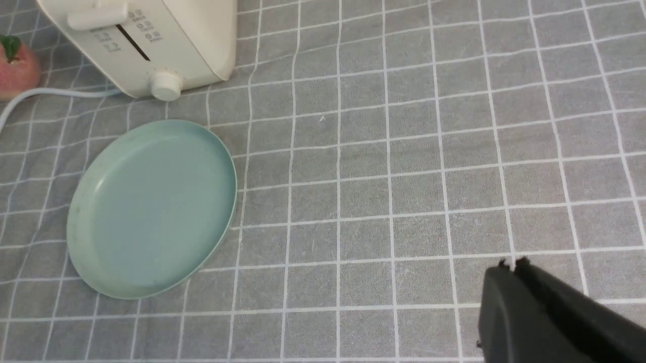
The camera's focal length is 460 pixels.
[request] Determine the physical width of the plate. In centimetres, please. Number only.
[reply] 19.2
